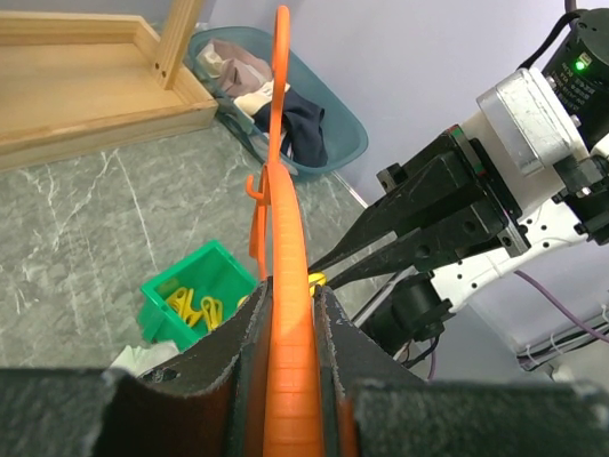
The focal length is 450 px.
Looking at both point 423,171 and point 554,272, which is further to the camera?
point 554,272

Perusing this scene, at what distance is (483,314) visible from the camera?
2.909 feet

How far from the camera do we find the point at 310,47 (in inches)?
36.52

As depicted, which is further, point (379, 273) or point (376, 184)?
point (376, 184)

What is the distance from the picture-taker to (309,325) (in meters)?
0.12

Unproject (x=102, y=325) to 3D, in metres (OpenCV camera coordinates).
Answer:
(-0.230, 0.110, 0.509)

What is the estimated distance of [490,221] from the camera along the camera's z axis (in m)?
0.23

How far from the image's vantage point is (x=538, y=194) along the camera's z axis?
0.23 metres

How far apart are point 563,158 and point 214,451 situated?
18.8 cm

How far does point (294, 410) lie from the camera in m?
0.10

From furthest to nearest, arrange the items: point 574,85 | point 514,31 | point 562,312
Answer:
point 562,312, point 514,31, point 574,85

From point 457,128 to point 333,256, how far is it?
0.345 ft

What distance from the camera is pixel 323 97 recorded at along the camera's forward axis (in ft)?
3.06

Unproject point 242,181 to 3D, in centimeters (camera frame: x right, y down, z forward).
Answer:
(-10.5, -8.1, 77.1)

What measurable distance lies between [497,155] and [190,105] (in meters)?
0.60

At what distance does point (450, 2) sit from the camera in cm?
74.8

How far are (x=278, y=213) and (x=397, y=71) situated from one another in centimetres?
76.1

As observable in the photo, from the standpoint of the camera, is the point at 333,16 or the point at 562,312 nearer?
the point at 562,312

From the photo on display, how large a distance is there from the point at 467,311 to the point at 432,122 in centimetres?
37.3

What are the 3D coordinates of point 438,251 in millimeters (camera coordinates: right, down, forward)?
(76, 13, 254)

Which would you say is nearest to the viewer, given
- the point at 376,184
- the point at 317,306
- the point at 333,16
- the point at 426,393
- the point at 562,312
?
the point at 426,393

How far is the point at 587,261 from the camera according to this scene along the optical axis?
0.78 meters
